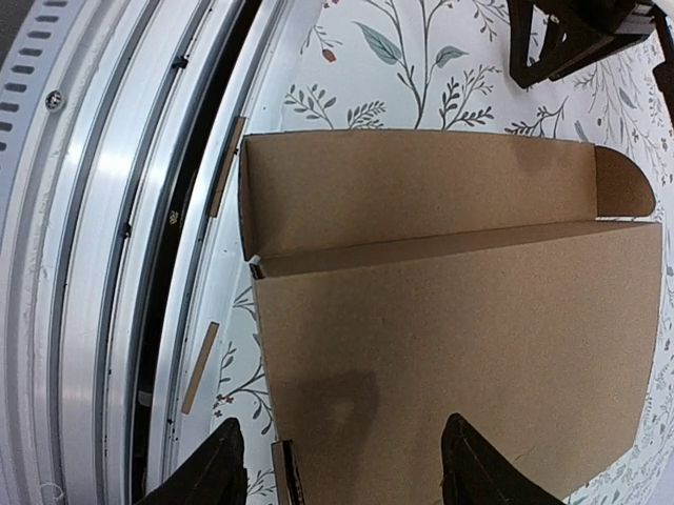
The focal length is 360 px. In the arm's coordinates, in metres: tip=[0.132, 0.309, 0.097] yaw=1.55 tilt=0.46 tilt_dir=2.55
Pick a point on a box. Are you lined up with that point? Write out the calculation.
Box: pixel (443, 276)
Going straight down, the gripper lands at: (322, 397)
Offset right in the image: about 0.047 m
Offset up in the image: about 0.041 m
Image right, in the arm's axes = (cos(yaw), sin(yaw)) = (cos(1.55), sin(1.55)) = (0.021, 1.000)
Image up, in the arm's axes = (-sin(yaw), cos(yaw)) = (-1.000, 0.021)
Move = offset right * image right + offset up * image up = 0.047 * (0.021, 1.000) + 0.041 * (-1.000, 0.021) = (-0.040, 0.048) m
Goal = tip + move = (0.132, 0.309) + (-0.040, 0.048) = (0.092, 0.357) m
Distance to move = sqrt((-0.040)^2 + 0.048^2) = 0.062 m
Lined up (within 0.02 m)? 0.062 >= 0.02, so no
